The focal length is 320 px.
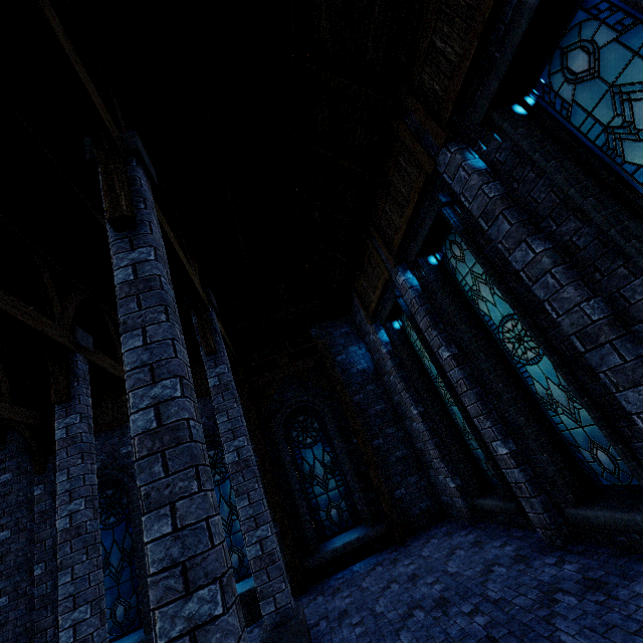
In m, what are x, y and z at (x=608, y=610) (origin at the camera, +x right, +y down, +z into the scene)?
(3.07, 3.09, 3.44)

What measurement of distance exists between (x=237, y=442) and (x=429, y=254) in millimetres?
5486

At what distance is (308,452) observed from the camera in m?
10.3

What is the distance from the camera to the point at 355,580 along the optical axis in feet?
24.6

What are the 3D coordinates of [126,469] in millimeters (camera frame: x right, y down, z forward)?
(-5755, 4365, 9469)

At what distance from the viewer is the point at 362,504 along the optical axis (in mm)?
9164

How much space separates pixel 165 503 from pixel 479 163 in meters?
5.42

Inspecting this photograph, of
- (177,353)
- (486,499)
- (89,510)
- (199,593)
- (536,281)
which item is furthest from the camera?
(486,499)

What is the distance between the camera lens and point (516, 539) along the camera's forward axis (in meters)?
6.05

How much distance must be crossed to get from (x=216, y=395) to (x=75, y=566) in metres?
3.53

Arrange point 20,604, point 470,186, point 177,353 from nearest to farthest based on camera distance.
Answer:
point 177,353
point 470,186
point 20,604

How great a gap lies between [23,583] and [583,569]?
12.3m

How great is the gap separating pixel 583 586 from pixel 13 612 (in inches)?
481

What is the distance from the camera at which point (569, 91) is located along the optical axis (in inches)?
137

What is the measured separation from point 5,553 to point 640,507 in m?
13.6

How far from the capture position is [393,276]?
25.1 feet

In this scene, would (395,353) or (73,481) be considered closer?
(73,481)

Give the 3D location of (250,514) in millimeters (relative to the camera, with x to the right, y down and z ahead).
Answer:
(-1304, 3560, 5918)

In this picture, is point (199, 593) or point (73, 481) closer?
point (199, 593)

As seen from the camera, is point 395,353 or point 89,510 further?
point 395,353

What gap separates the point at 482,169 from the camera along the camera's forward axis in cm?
447

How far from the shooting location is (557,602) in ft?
12.8

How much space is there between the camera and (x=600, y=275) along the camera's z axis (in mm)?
3537
